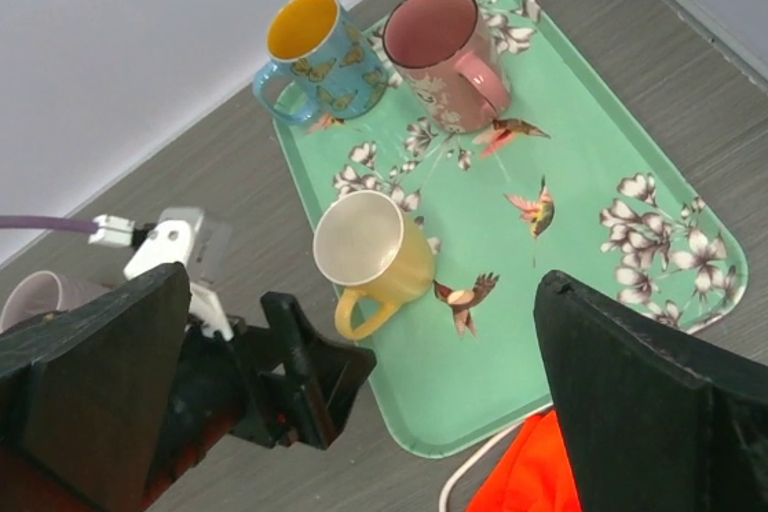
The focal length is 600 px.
Relative to my fingers, the tray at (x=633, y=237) is on my right.
The mug at (x=370, y=248) lies ahead of the gripper tips, along the gripper axis, by twenty-two centimetres.
The lateral correction needed for the yellow handle is to the left.
The remaining forward travel before the fingers are even with the yellow handle is fifteen centimetres.
